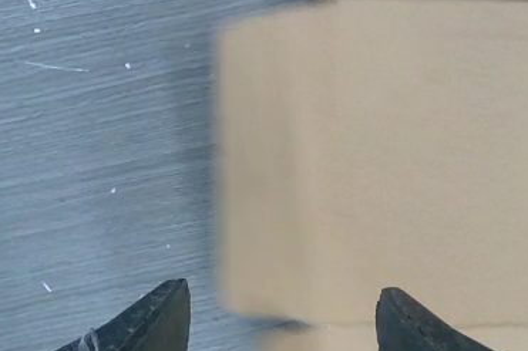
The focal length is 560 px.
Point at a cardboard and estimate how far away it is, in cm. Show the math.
Location: (514, 164)
Opposite edges: (478, 3), (478, 326)
Span in pixels = 326 - 3 = 323 px
Physical span ≈ 18.7 cm
Depth = focal length * physical span / span in pixels = 560 * 18.7 / 323 = 32.4 cm
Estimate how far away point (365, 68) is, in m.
0.318
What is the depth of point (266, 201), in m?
0.324
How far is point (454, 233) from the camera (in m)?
0.326
